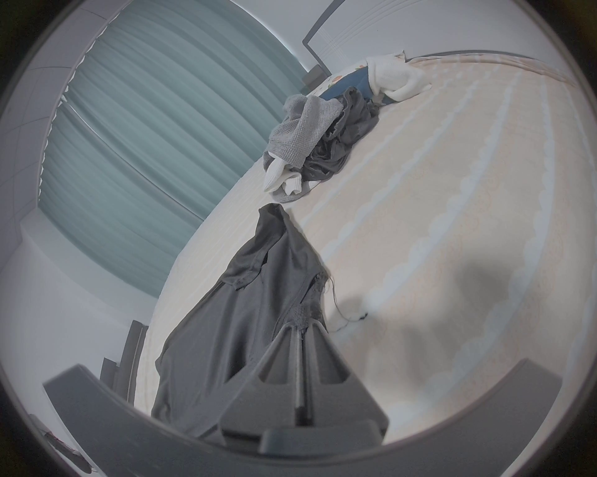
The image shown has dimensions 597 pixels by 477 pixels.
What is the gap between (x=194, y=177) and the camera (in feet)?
4.226

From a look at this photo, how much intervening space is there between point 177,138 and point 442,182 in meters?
1.717

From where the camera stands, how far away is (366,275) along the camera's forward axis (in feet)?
0.439

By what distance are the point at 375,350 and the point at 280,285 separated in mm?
121

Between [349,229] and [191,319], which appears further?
[191,319]

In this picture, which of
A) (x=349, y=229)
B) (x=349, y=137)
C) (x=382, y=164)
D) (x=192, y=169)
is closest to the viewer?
(x=349, y=229)

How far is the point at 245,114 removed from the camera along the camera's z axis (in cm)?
112.3

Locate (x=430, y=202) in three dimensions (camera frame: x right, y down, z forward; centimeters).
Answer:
(12.5, -3.4, 12.4)

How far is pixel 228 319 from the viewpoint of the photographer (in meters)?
0.218

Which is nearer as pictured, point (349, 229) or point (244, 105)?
point (349, 229)

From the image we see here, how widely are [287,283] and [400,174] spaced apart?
0.615 feet

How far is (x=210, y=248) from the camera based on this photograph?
528 millimetres

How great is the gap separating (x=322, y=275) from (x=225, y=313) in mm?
176

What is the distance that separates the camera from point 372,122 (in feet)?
0.871

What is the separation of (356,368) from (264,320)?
4.05 inches

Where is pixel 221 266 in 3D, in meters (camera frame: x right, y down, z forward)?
(-0.183, 0.066, 0.362)

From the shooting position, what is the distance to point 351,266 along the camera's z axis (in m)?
0.149

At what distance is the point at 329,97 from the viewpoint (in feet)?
0.998

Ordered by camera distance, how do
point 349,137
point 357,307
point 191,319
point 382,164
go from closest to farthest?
point 357,307, point 382,164, point 349,137, point 191,319

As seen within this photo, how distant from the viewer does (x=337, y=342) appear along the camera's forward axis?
0.117 metres

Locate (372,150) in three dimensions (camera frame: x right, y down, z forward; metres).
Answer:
(0.122, -0.146, 0.230)

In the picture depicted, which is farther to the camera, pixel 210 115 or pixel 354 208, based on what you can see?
pixel 210 115

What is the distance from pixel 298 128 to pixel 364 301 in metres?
0.243
